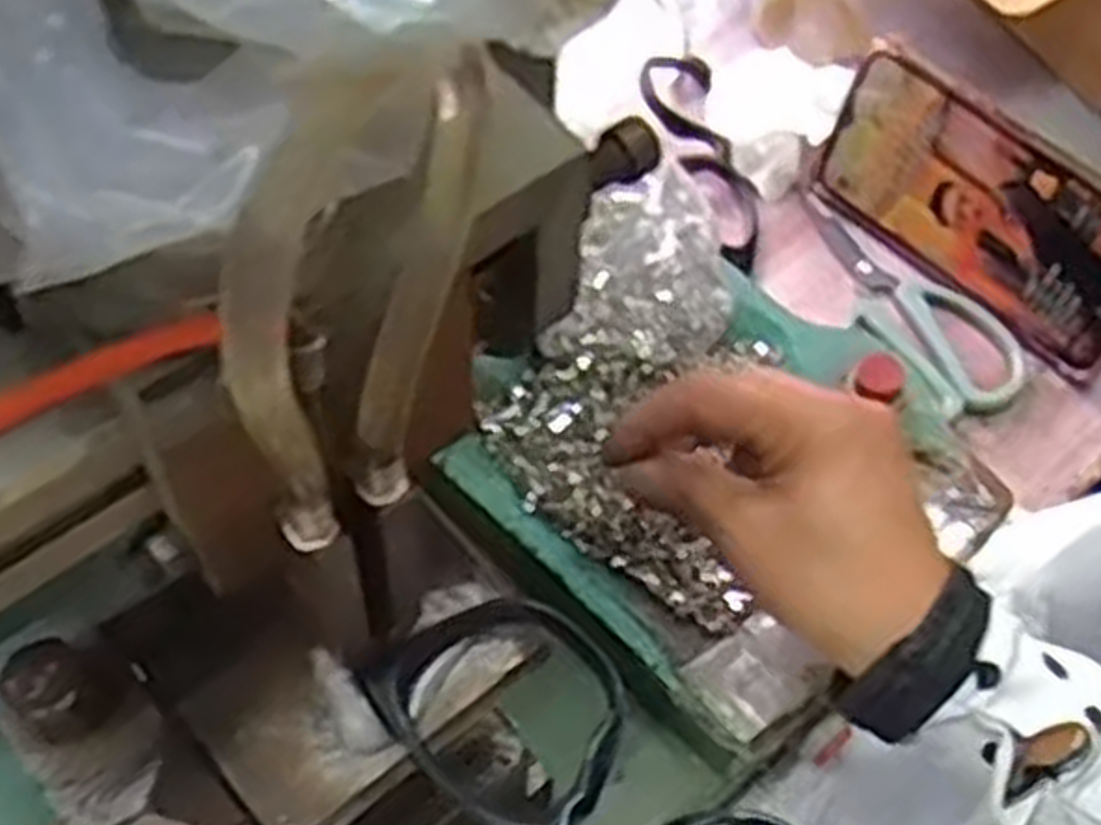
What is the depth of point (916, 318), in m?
0.603
